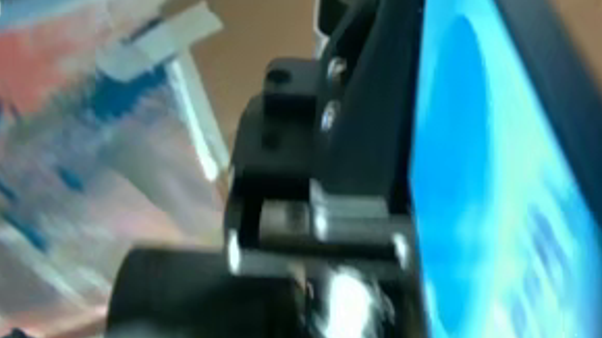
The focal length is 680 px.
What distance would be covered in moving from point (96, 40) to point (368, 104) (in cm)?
88.0

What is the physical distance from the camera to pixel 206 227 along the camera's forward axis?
956 millimetres

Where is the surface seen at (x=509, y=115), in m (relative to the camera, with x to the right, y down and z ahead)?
(0.026, -0.007, 0.082)

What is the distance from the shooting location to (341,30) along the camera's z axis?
18.9cm

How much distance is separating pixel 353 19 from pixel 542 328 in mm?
126

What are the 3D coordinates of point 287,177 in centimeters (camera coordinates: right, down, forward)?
(-0.3, 0.2, 20.0)

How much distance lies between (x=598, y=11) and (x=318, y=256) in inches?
32.38

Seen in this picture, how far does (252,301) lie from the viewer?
0.847 feet

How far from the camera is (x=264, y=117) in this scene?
215 mm

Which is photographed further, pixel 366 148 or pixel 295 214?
pixel 295 214

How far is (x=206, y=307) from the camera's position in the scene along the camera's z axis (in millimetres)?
259

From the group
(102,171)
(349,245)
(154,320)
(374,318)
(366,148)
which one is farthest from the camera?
(102,171)

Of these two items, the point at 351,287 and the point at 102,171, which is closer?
the point at 351,287

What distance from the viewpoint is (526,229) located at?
0.251 feet

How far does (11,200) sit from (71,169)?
0.10 metres

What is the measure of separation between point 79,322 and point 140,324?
2.588ft

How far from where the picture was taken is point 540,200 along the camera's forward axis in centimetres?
7.2

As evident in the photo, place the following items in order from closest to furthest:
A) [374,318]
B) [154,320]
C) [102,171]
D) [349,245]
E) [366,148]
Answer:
[366,148], [349,245], [374,318], [154,320], [102,171]

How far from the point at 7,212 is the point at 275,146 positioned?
2.946ft

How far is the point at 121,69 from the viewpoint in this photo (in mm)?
968

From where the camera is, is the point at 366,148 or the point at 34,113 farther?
the point at 34,113

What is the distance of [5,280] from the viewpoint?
1008 mm

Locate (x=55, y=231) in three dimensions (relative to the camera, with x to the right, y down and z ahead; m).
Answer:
(-0.346, 0.086, 0.993)
